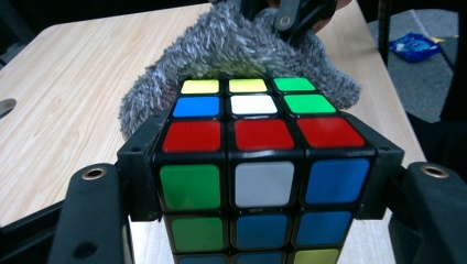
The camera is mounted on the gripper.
From this photo, how wide is the blue packet in cm? Return JSON. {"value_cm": 16.8}
farther from camera: the cloth or the blue packet? Return JSON. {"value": "blue packet"}
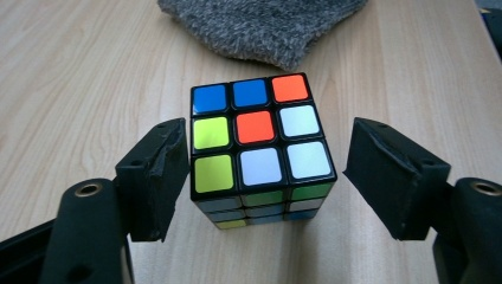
From this photo, how wide is the scrambled multicoloured plastic puzzle cube in cm? Return JSON. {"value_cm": 5.0}
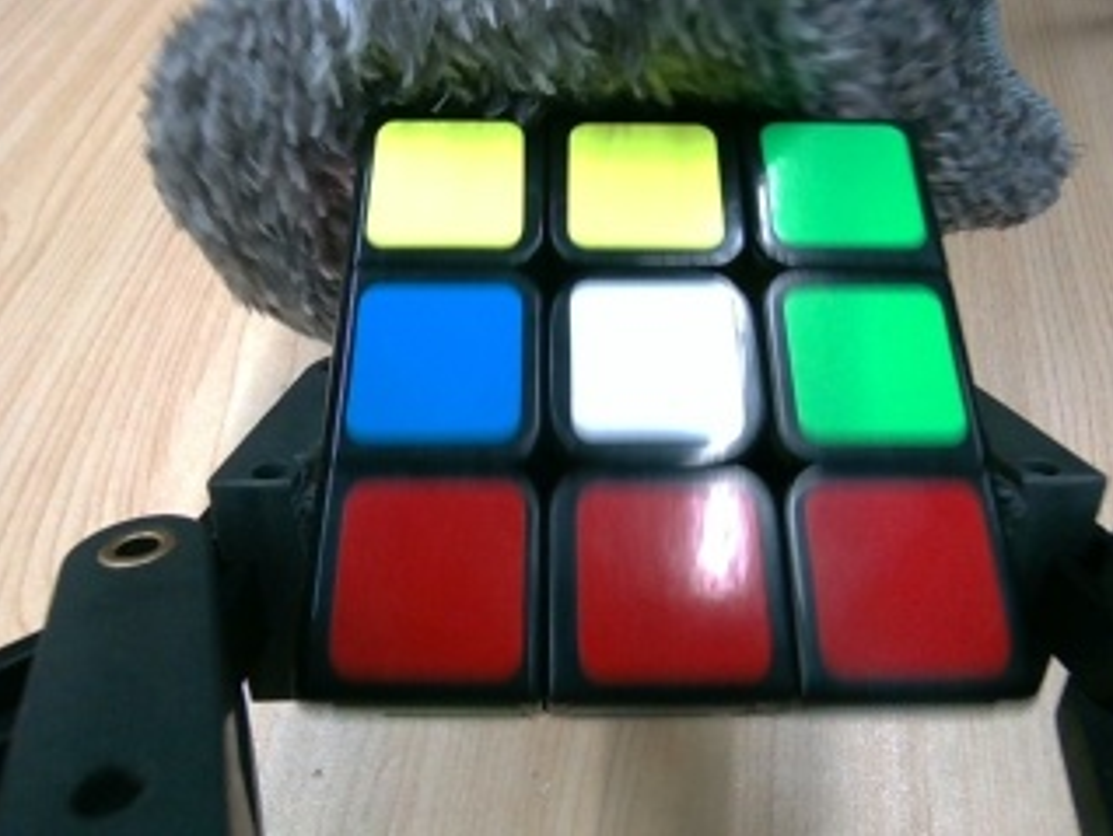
From this photo, how wide is the scrambled colour-tiled plastic puzzle cube in cm? Return JSON. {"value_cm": 6.3}
